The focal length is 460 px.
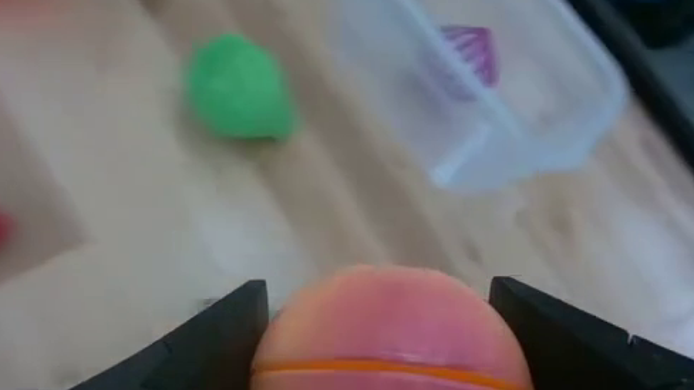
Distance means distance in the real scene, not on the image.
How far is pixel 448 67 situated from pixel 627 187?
0.266 metres

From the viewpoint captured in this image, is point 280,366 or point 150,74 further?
point 150,74

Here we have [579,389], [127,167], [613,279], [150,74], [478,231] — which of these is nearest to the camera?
[579,389]

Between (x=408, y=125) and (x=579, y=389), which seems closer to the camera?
(x=579, y=389)

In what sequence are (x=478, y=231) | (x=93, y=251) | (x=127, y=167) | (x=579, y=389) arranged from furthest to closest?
(x=478, y=231) → (x=127, y=167) → (x=93, y=251) → (x=579, y=389)

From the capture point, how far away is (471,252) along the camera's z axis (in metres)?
0.303

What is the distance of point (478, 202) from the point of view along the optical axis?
0.324 metres

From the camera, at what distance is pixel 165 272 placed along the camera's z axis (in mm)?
216

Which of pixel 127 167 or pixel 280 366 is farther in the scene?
pixel 127 167

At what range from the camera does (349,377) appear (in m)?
0.070

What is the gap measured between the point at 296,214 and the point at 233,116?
6.3 centimetres

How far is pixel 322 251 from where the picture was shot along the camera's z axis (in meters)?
0.256

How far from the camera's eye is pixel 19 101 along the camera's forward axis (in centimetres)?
21.8

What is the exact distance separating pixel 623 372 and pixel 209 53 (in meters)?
0.219

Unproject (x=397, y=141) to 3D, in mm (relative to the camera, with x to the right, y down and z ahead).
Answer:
(34, -35, 313)

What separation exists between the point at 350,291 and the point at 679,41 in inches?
125.20

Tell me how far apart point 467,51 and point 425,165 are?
0.260 ft

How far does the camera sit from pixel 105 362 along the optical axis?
191 millimetres

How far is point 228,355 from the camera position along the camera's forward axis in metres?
0.077

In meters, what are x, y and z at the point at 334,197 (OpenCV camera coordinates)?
(-0.007, 0.002, 0.274)

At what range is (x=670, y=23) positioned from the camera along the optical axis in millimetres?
2480

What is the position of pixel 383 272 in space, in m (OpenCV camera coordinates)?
(0.007, 0.014, 0.086)

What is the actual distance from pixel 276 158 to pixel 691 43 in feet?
10.722
